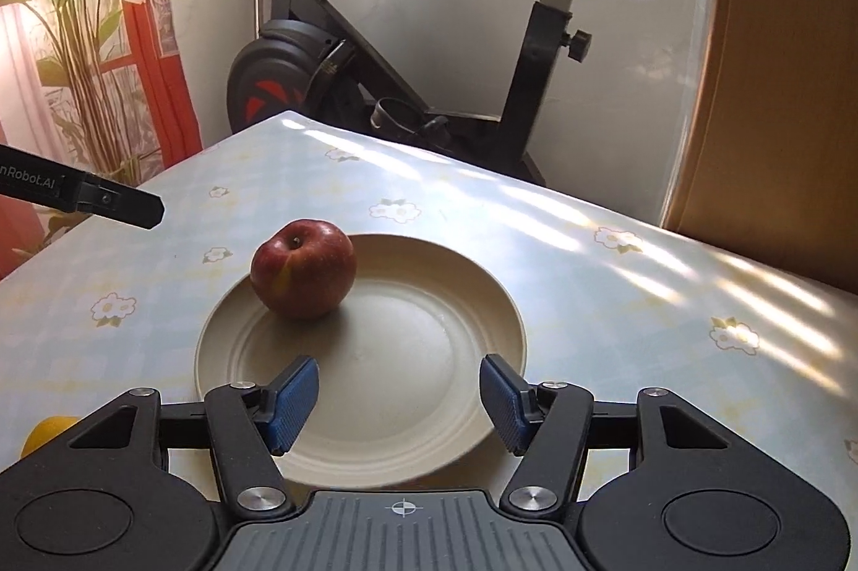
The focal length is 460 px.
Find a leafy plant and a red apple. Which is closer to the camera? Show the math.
Leafy plant: at (66, 8), depth ≈ 53.6 cm
Red apple: at (304, 277), depth ≈ 27.4 cm
Compare the depths: 27.4 < 53.6
Closer: red apple
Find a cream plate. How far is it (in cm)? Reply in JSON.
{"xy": [430, 349], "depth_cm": 28.3}
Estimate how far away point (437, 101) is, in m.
1.167
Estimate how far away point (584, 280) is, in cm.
33.4
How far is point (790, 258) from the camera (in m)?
0.342
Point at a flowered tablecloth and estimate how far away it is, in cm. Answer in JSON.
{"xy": [666, 306], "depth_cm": 30.4}
